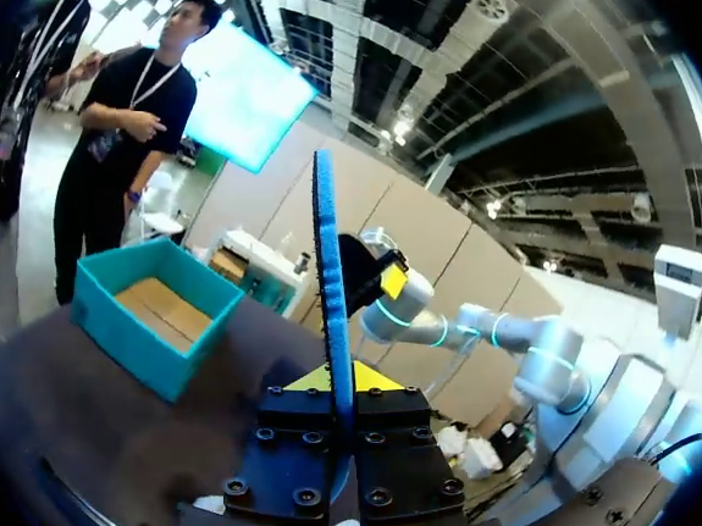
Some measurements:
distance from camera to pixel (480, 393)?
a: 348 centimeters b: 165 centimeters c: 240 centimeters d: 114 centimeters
c
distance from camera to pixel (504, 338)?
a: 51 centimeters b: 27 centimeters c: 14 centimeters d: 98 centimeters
a
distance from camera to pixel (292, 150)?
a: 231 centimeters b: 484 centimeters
a
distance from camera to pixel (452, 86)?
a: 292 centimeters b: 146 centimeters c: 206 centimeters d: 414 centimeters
d
